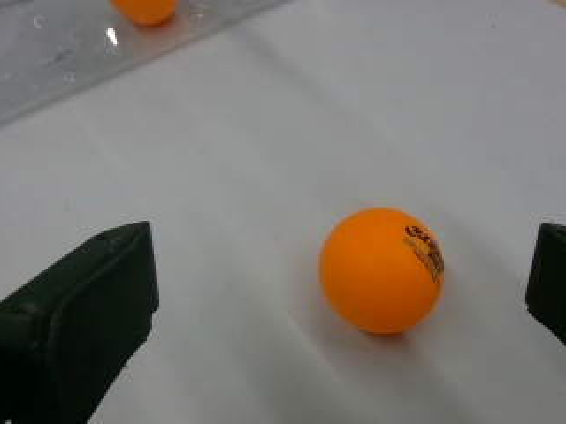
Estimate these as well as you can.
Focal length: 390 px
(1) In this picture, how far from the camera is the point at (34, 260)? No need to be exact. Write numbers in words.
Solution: Six inches.
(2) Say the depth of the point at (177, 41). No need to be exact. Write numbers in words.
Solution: Nine inches.
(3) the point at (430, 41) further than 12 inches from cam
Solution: No.
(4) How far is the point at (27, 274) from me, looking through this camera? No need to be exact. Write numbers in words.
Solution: Six inches.
